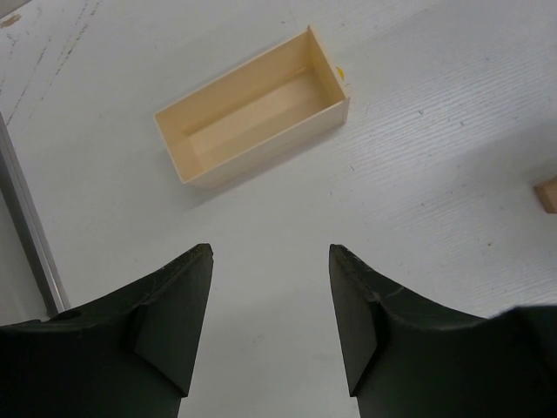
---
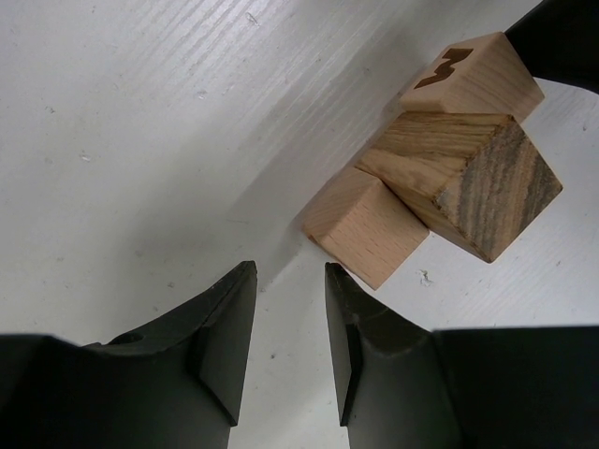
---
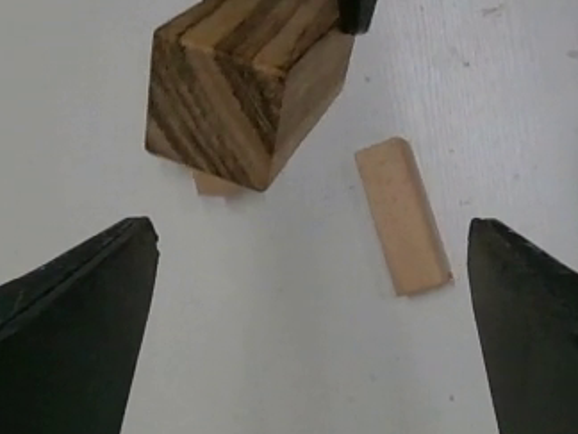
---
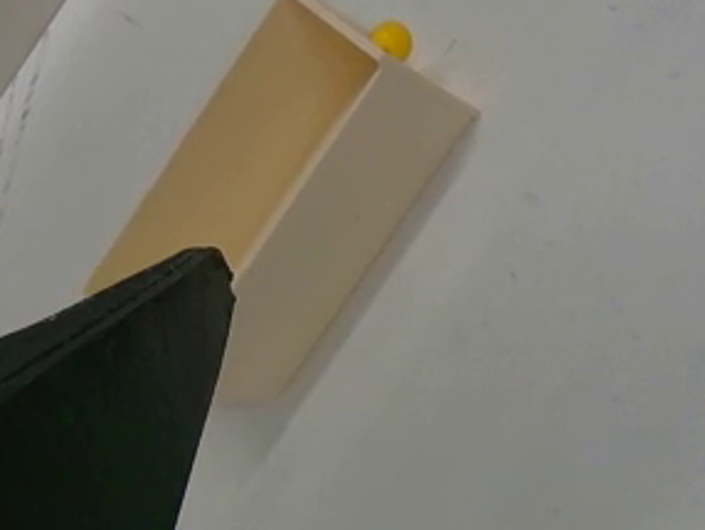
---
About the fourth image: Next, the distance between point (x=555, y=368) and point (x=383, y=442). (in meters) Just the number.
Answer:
0.088
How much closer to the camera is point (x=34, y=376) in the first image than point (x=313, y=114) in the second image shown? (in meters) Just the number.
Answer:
0.102
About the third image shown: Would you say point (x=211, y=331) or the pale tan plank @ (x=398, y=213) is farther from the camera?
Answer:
point (x=211, y=331)
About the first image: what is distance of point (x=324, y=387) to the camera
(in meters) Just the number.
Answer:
0.358
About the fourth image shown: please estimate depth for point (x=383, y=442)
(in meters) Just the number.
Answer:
0.433
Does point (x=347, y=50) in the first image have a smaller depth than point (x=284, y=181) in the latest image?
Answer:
yep
